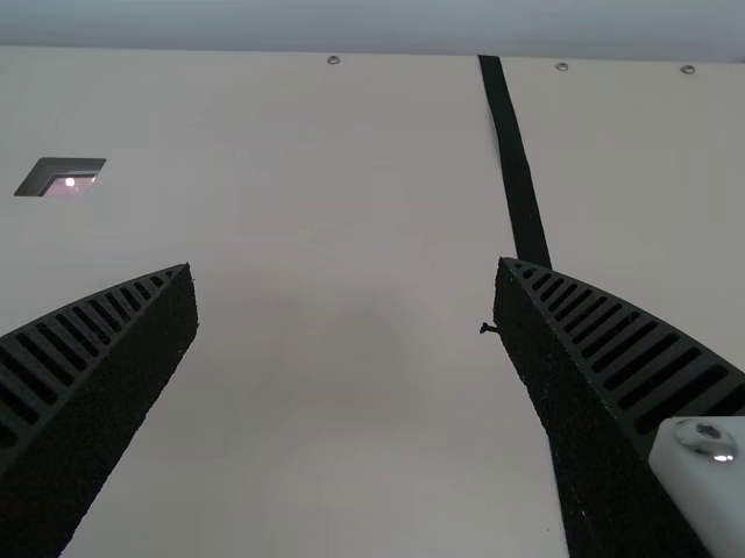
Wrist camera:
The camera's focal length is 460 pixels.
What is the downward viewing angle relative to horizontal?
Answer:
around 54 deg
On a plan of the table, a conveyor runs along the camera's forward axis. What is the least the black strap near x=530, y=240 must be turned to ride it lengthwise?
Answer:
around 2 deg
